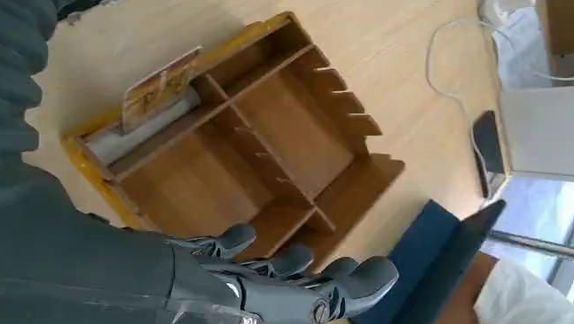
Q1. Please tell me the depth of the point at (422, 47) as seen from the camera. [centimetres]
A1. 58.0 centimetres

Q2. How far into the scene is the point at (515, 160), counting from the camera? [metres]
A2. 0.818 metres

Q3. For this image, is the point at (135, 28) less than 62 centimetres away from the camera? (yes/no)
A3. yes

